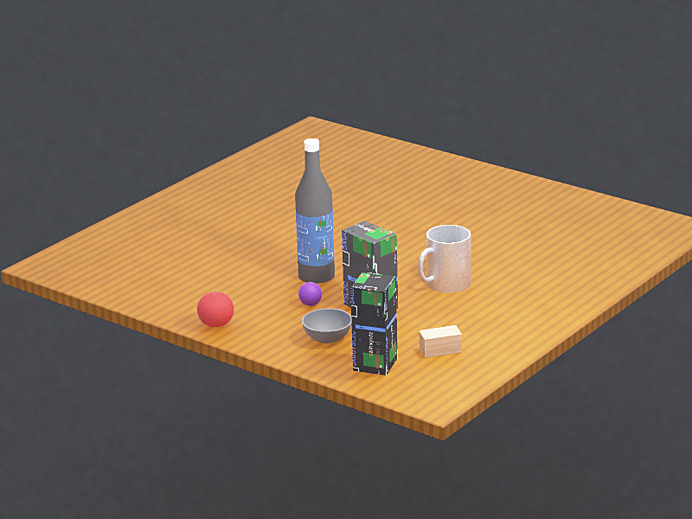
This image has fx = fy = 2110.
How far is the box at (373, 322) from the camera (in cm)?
404.9
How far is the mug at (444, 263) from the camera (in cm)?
450.8
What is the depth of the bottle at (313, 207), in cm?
448.2
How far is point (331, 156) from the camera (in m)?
4.941
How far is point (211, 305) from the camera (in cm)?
414.0
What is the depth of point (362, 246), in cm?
414.8
